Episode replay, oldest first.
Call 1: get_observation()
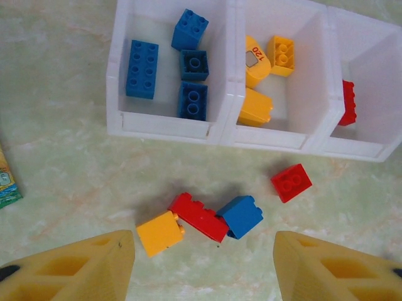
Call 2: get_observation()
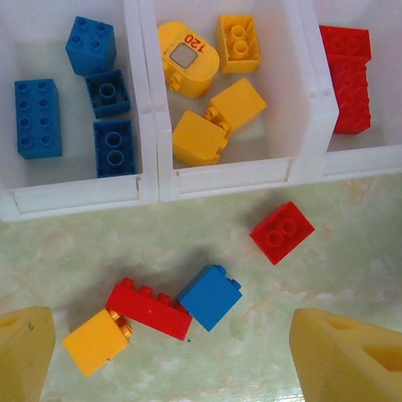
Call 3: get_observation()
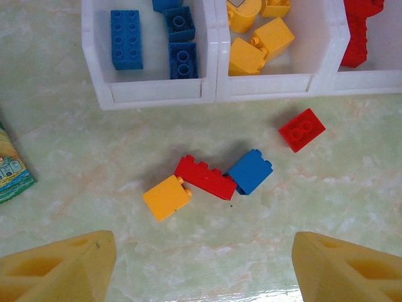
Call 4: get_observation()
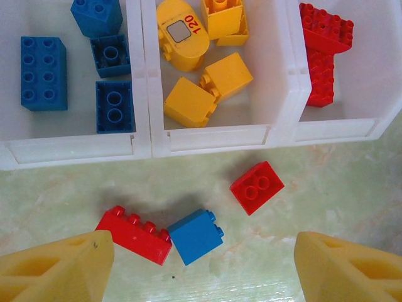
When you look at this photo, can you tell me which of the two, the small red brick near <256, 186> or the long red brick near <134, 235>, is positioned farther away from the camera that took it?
I think the small red brick.

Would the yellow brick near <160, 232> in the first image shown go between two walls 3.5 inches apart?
Yes.

